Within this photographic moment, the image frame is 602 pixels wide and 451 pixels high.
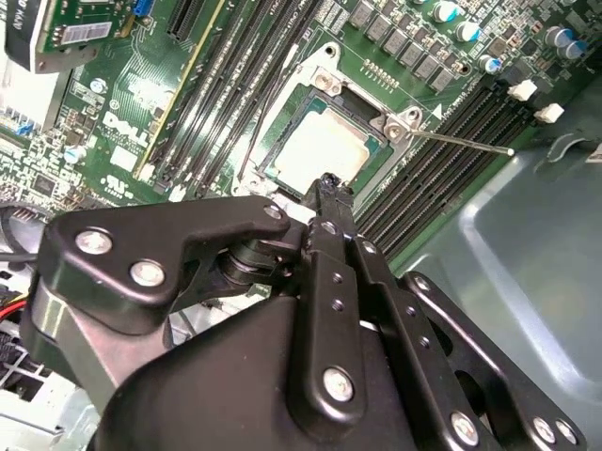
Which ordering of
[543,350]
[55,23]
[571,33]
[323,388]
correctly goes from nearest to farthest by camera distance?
1. [323,388]
2. [55,23]
3. [543,350]
4. [571,33]

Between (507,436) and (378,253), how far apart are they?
6.4cm

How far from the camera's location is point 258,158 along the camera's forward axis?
0.702 feet

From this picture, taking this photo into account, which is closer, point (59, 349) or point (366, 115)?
point (59, 349)

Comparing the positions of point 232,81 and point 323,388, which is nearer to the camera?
point 323,388

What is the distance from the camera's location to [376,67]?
0.188 meters

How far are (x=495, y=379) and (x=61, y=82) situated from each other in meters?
0.230

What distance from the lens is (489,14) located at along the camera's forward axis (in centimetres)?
17.5

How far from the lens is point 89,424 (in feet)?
0.718

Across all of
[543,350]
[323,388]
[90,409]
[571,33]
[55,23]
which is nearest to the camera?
[323,388]

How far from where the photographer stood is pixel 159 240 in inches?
3.07

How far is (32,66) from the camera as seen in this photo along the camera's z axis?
130 mm

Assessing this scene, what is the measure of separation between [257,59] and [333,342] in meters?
0.159

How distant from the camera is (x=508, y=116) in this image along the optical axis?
0.640 ft

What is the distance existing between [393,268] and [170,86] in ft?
0.577

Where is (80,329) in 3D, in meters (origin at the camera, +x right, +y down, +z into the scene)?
(-0.038, 0.018, 0.063)

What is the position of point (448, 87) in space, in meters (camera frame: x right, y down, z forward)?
(0.077, -0.071, 0.192)

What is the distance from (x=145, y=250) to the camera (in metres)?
0.073

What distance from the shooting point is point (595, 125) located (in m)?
0.177

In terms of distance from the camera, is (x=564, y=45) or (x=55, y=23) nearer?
(x=55, y=23)

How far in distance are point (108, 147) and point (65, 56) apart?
76mm

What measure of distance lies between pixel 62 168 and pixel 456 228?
0.241 m

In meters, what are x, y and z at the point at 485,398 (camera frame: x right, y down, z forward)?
(0.048, 0.045, 0.095)
